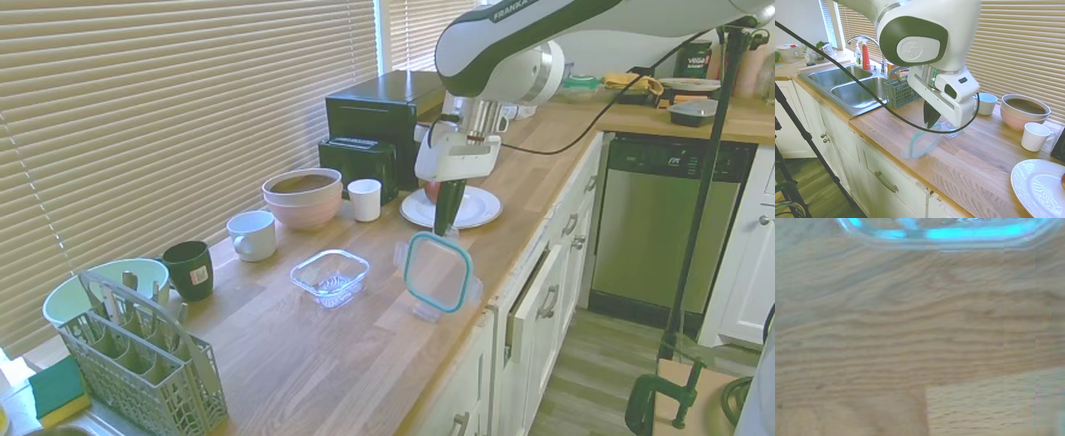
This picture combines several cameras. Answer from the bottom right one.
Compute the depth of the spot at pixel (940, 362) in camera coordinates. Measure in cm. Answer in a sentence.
The depth is 33.4 cm.

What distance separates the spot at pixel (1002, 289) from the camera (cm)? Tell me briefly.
Estimated at 32.7 cm.

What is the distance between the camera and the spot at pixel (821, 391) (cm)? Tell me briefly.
Estimated at 36.0 cm.

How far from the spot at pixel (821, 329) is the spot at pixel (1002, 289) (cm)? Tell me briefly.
About 11.4 cm, straight-line.

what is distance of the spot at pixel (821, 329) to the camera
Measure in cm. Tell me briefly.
Roughly 36.6 cm.

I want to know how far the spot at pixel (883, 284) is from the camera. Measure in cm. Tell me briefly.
About 35.6 cm from the camera.

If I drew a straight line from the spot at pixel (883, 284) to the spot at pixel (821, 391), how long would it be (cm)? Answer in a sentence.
I'd say 7.3 cm.

